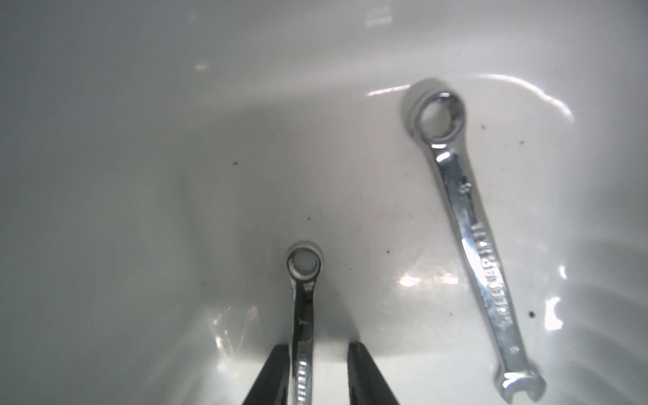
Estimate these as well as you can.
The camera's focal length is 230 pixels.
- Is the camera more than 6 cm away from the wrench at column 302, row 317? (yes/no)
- Yes.
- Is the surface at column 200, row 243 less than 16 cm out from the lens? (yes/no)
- Yes.
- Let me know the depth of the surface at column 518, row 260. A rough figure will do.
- About 8 cm.
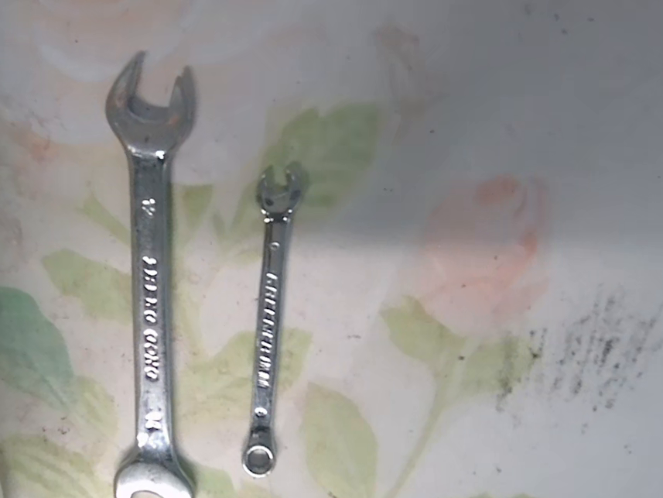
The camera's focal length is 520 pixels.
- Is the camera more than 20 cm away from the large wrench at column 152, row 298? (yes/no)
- No.
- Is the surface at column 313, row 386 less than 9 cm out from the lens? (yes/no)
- No.
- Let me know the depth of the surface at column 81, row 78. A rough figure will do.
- About 16 cm.
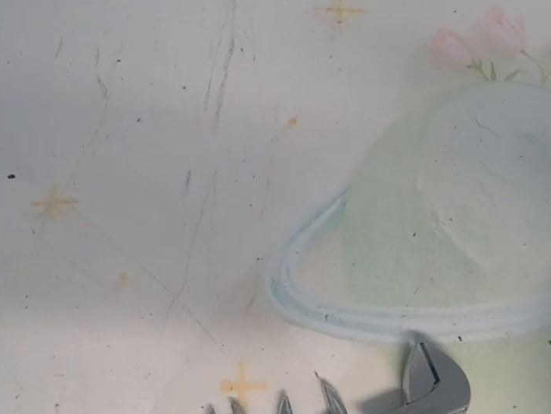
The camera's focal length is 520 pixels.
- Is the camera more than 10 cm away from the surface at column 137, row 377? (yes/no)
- Yes.
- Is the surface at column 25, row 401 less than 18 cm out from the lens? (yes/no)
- No.
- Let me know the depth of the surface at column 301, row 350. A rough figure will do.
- About 26 cm.
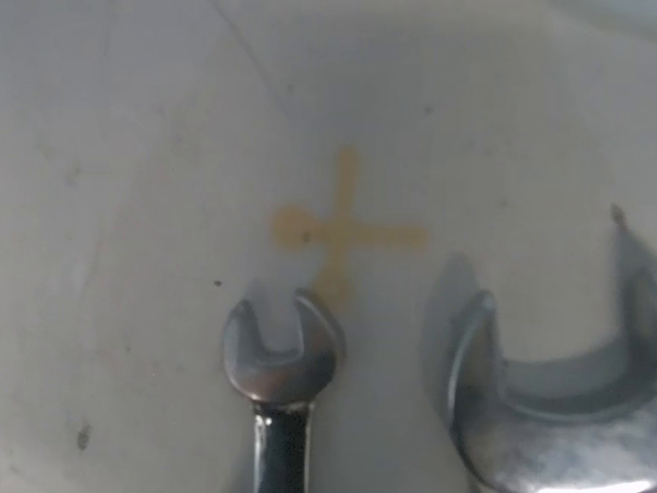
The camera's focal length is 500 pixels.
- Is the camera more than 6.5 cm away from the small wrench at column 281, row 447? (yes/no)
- Yes.
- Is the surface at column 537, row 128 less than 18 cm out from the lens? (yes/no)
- Yes.
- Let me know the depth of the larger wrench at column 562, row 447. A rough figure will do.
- About 8 cm.
